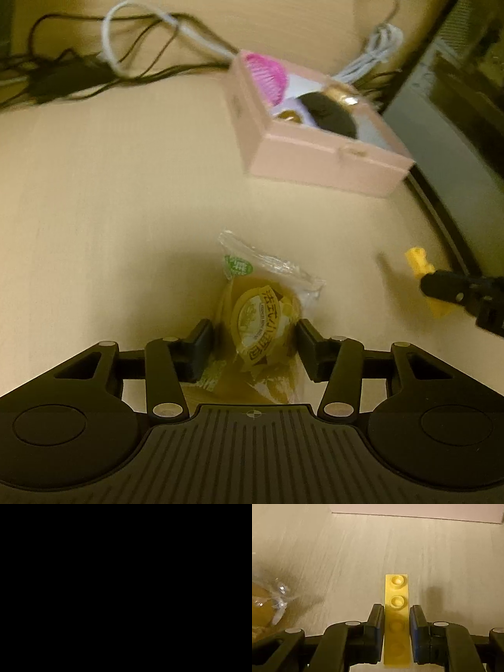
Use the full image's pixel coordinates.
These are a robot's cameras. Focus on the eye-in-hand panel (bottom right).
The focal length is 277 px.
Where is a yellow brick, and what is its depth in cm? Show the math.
Position in the image: (397, 618)
Opposite edges: (397, 574), (397, 668)
Size in the image = 668 - 574 = 94 px
Real size ≈ 4.7 cm
Depth = focal length * real size / size in the image = 277 * 4.7 / 94 = 13.9 cm
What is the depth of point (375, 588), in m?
0.256
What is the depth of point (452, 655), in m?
0.075
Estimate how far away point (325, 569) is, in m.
0.274
